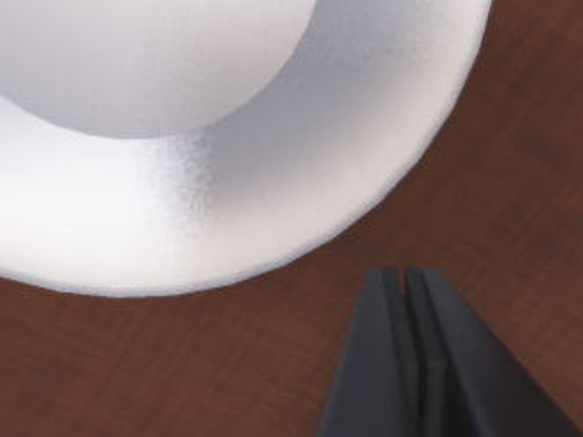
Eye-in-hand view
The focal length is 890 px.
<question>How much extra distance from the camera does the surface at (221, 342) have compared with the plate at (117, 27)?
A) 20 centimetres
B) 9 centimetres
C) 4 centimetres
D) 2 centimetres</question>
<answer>C</answer>
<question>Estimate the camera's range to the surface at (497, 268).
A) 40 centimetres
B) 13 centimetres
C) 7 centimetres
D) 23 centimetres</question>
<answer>D</answer>
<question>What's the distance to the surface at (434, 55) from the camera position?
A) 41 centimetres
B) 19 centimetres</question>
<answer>B</answer>
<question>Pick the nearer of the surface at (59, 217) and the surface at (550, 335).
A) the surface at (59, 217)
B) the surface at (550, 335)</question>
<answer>A</answer>
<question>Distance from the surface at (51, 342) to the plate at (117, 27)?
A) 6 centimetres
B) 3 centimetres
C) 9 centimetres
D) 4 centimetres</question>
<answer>C</answer>
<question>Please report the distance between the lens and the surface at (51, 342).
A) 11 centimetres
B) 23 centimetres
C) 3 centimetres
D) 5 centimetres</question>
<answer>B</answer>
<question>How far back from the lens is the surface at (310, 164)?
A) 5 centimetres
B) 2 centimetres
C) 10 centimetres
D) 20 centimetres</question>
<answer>D</answer>
